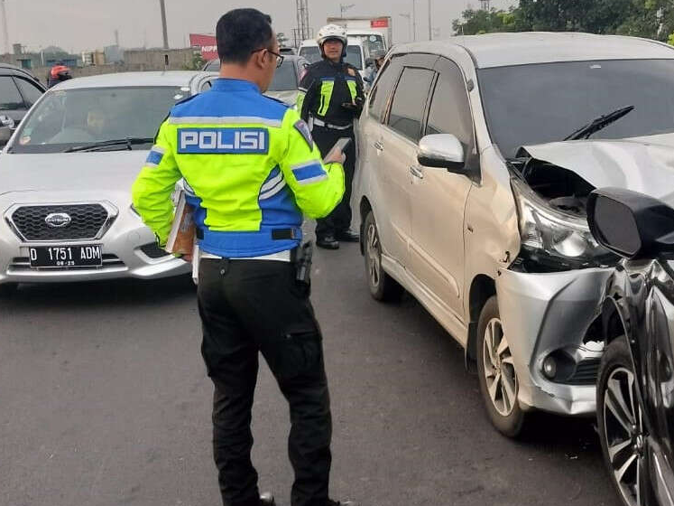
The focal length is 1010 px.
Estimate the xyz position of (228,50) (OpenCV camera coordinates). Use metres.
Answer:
(-0.38, -0.72, 3.61)

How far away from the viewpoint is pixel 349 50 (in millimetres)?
31174

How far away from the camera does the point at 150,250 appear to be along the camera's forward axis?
24.3ft

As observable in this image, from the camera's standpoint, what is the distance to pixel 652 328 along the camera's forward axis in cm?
302

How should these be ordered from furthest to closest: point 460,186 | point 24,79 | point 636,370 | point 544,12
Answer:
point 544,12 > point 24,79 > point 460,186 > point 636,370

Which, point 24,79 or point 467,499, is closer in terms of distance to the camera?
point 467,499

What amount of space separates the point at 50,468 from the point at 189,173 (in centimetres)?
184

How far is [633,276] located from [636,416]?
499mm

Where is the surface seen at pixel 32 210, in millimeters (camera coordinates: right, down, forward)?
(-2200, -303, 7431)

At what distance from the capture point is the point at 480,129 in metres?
5.06

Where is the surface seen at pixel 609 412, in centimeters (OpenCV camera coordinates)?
(105, 61, 382)

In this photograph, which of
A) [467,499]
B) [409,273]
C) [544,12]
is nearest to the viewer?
[467,499]

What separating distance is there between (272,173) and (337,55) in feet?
20.8

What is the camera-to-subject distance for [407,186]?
6057 mm

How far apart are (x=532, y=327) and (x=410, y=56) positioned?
10.4 ft

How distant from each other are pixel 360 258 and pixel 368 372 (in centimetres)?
334

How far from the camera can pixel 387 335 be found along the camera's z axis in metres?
6.55

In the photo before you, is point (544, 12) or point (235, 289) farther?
point (544, 12)

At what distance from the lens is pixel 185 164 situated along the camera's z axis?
359 cm

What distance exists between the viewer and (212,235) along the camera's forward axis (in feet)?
11.9

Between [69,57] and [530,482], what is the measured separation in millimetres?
52473

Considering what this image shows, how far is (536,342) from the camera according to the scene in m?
4.16

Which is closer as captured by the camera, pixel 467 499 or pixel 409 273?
pixel 467 499
